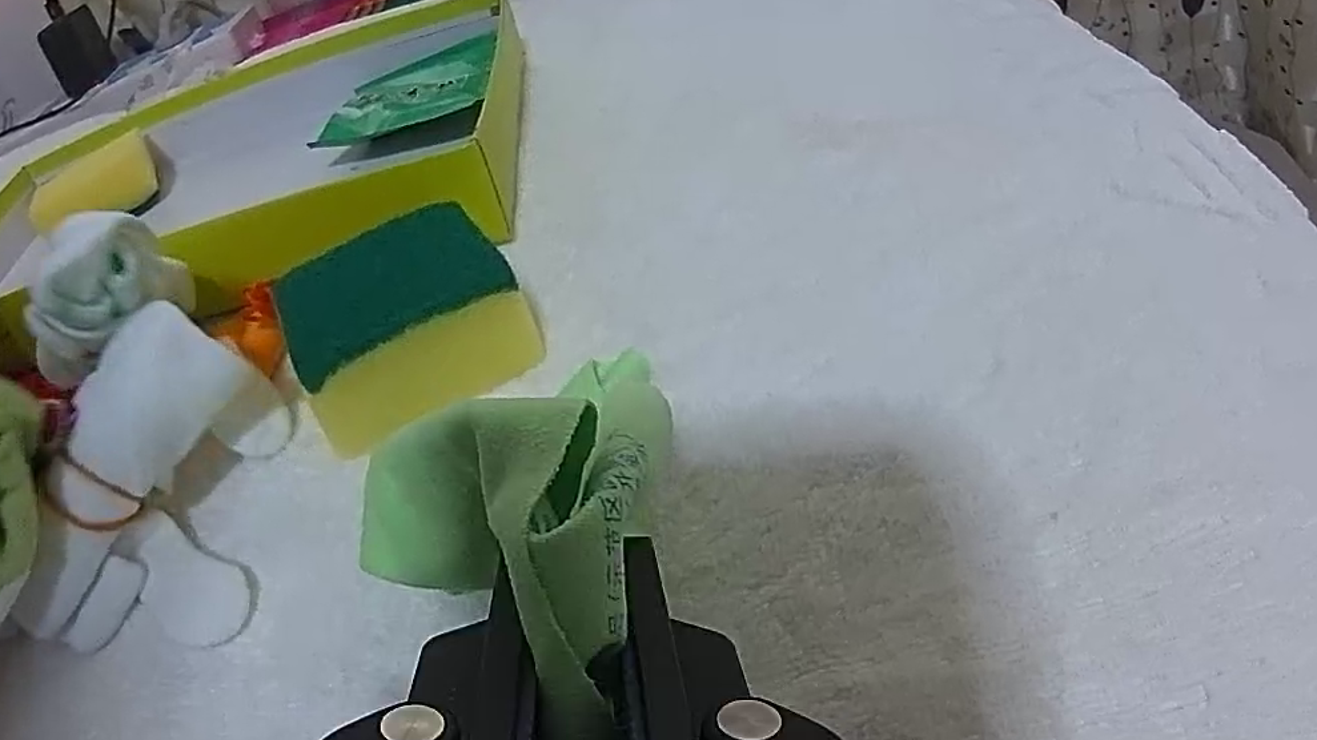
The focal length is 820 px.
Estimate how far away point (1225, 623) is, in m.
0.101
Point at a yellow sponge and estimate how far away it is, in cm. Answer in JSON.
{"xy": [116, 175], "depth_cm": 31.7}
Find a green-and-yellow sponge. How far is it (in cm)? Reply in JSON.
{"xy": [405, 320], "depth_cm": 17.7}
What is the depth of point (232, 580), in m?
0.169
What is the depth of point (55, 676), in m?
0.160
